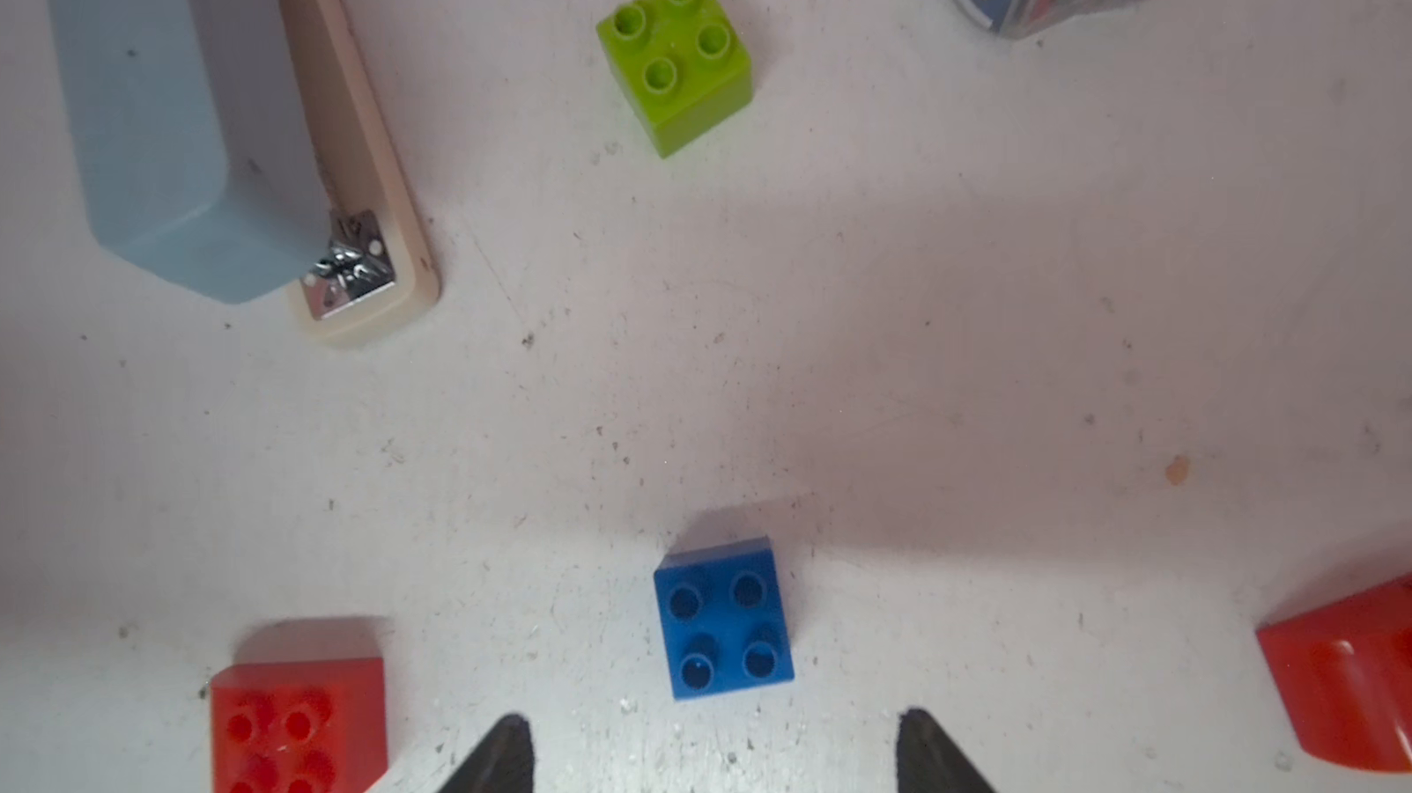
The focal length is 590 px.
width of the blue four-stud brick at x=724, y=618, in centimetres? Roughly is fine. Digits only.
3
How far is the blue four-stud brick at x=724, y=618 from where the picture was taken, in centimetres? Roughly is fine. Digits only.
15
